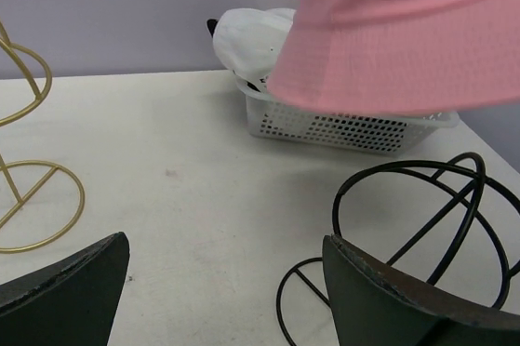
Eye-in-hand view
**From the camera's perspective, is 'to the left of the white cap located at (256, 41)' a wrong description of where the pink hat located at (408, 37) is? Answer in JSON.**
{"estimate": "yes"}

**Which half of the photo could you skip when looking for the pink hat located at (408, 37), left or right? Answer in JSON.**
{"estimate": "left"}

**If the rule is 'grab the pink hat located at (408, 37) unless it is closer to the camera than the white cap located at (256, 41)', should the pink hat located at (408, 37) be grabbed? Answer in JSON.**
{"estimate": "no"}

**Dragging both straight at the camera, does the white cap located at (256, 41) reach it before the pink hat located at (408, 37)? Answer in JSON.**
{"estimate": "no"}

